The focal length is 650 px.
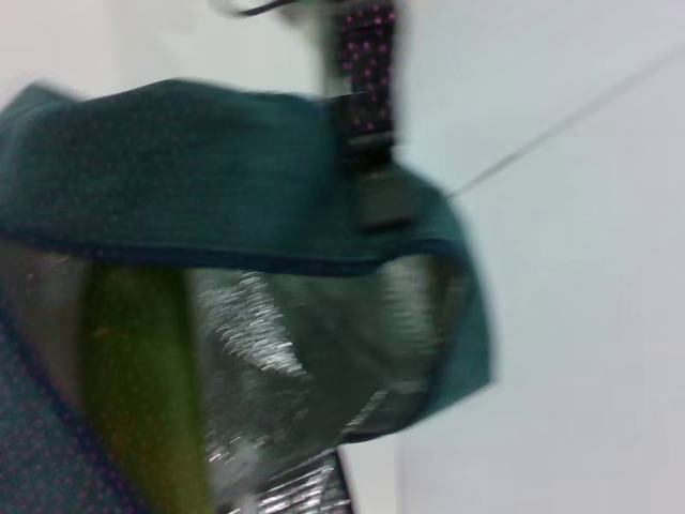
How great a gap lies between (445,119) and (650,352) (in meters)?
0.310

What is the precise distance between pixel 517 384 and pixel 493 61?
314 millimetres

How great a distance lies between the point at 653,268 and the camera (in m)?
0.384

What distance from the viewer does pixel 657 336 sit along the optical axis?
14.38 inches

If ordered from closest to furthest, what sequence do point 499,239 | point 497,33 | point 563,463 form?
point 563,463
point 499,239
point 497,33

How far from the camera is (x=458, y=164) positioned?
557 mm

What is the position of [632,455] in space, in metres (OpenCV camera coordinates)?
(0.152, 0.106, 0.352)

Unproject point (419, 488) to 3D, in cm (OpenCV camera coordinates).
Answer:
(5.0, 16.7, 47.5)

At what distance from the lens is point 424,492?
0.472m

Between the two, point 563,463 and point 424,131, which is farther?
point 424,131

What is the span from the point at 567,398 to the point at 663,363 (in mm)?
59

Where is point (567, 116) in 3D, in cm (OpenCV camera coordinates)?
(16.2, -10.7, 48.7)

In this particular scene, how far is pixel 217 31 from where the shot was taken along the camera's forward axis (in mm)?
638

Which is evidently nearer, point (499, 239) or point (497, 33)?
point (499, 239)

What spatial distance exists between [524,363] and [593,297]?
0.061 metres

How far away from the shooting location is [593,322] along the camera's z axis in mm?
398

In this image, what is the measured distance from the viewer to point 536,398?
407mm

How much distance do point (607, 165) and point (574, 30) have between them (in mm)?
154

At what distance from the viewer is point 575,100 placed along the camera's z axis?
0.489m

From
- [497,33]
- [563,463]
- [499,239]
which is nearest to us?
[563,463]

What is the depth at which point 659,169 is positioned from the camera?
0.408 meters

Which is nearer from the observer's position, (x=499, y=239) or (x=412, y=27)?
(x=499, y=239)

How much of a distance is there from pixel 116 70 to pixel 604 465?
1.407 ft
